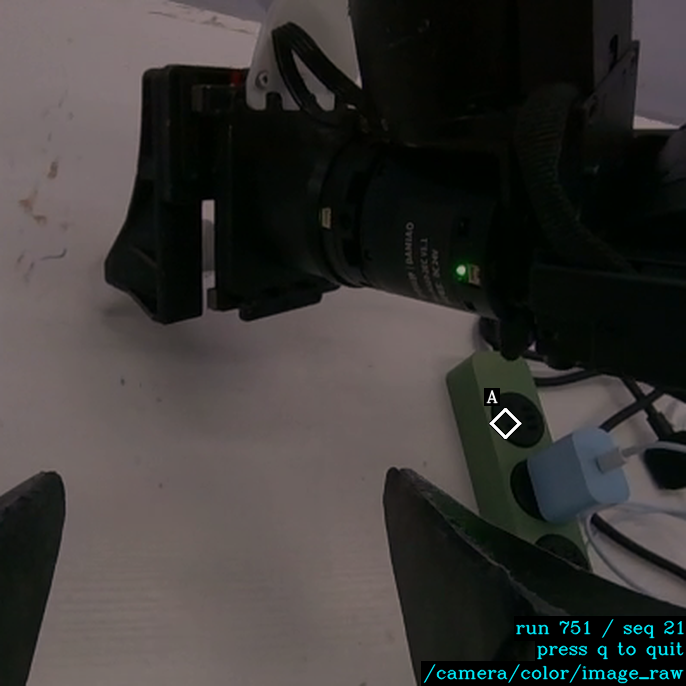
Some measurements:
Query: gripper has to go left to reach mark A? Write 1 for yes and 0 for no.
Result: 0
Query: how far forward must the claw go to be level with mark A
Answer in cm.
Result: 16.5 centimetres
